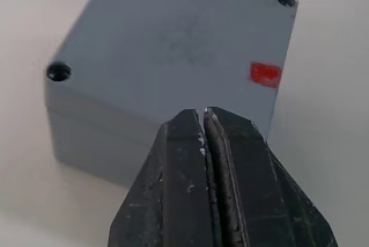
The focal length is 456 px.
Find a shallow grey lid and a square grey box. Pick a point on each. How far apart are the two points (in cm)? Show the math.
Shallow grey lid: at (186, 29), depth ≈ 14.3 cm
Square grey box: at (90, 138), depth ≈ 14.2 cm
Gap across the image ≈ 4.5 cm
Depth gap = 14.3 - 14.2 = 0.1 cm
Straight-line distance = sqrt(gap across the image^2 + depth gap^2) = sqrt(4.5^2 + 0.1^2) = 4.5 cm
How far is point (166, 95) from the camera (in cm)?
12.8
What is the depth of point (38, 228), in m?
0.148
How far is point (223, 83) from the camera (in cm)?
13.3
